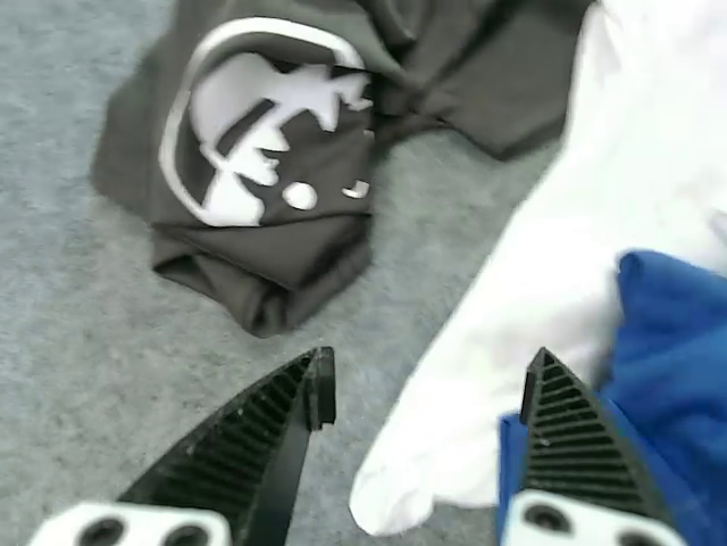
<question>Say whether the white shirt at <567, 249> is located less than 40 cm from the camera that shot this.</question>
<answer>Yes.</answer>
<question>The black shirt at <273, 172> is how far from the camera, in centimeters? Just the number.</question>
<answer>19.7</answer>
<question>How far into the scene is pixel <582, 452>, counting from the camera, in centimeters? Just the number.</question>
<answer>9.2</answer>
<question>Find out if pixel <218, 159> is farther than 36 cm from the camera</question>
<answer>No.</answer>
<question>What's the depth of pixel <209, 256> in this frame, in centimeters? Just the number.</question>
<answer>21.6</answer>
